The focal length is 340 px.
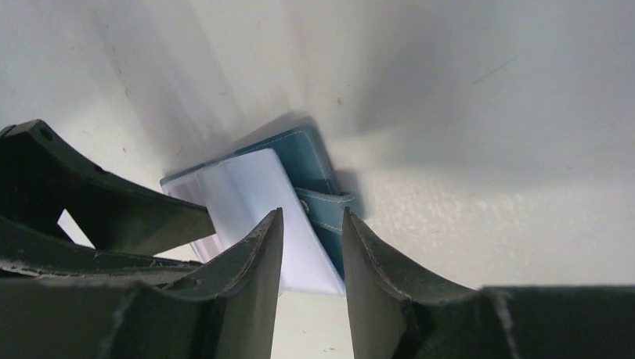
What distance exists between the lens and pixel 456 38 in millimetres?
128

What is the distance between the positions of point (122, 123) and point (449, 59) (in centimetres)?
25.4

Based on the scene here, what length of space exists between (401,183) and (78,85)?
0.286 metres

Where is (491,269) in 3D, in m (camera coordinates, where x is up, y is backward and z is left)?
(-0.043, -0.159, -0.082)

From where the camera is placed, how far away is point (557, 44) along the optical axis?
113 millimetres

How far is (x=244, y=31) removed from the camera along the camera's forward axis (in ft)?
0.578

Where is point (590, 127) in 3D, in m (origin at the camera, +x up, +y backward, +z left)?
(0.018, -0.118, -0.096)

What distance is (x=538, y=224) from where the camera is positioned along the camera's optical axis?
14.0cm

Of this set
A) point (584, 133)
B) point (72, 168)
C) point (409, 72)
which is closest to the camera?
point (584, 133)

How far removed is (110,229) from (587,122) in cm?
24.5

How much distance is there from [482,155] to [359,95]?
0.196 ft

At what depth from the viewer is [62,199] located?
0.617 ft

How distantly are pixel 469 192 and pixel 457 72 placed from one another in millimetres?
52

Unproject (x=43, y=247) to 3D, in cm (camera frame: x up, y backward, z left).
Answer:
(-2.8, -13.4, 11.1)

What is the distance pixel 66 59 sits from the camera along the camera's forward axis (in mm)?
279

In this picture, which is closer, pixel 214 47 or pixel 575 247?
pixel 575 247

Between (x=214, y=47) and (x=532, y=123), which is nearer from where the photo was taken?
(x=532, y=123)

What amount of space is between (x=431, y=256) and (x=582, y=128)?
86 mm

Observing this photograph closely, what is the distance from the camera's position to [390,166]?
0.164m

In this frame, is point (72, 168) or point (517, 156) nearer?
point (517, 156)

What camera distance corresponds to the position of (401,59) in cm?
14.2

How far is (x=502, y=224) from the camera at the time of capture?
0.148 m

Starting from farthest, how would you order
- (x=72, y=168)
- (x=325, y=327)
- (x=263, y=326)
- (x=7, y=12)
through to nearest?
1. (x=7, y=12)
2. (x=325, y=327)
3. (x=72, y=168)
4. (x=263, y=326)
